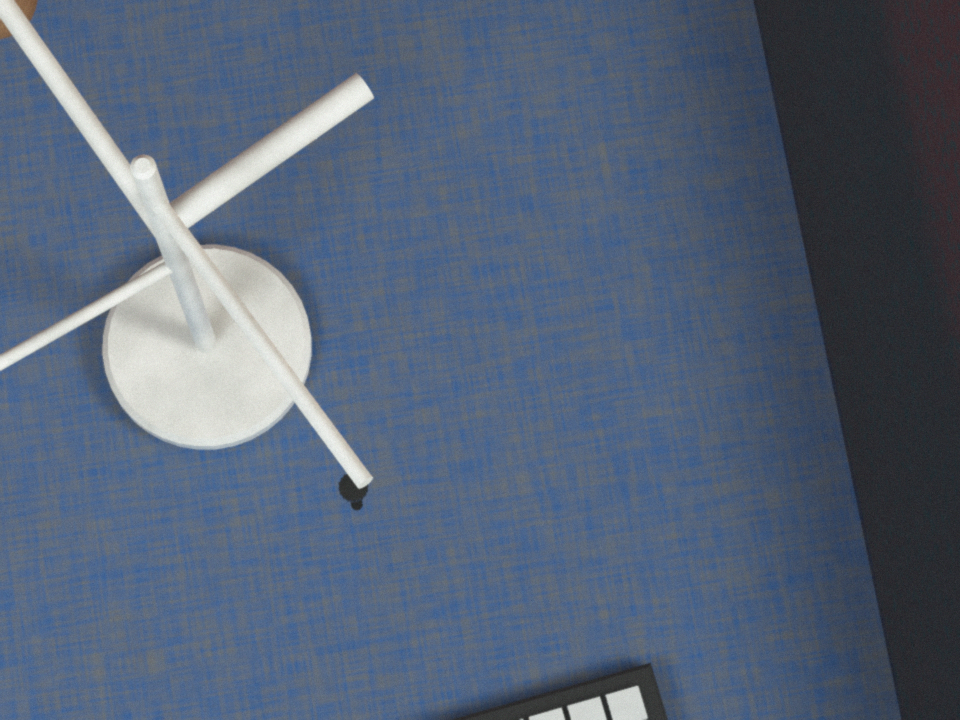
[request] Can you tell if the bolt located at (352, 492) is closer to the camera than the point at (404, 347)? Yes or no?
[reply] Yes
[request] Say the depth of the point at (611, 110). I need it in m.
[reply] Around 1.48m
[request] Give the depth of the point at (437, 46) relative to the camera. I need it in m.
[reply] Around 1.49m
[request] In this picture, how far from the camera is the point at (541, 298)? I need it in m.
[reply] Around 1.46m
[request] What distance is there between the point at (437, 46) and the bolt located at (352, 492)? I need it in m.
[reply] Around 0.39m
